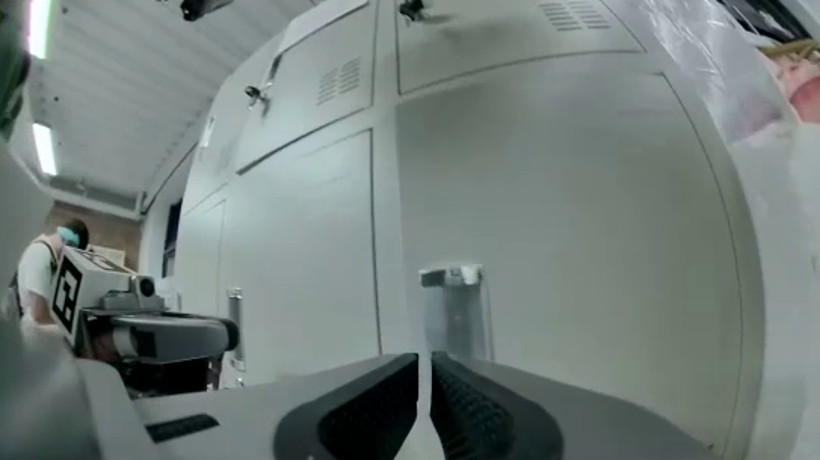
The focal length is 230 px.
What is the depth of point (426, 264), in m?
0.165
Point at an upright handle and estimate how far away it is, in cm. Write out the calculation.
Pixel: (452, 306)
Endpoints: (425, 317), (488, 310)
Apparent size = sqrt((488 - 425)^2 + (317 - 310)^2) = 63 px
Physical size ≈ 4.4 cm
Distance from the camera = focal length * physical size / apparent size = 230 * 4.4 / 63 = 16.1 cm
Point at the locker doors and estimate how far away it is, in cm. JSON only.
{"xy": [545, 201], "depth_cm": 14.5}
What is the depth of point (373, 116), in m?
0.208
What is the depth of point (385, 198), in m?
0.187
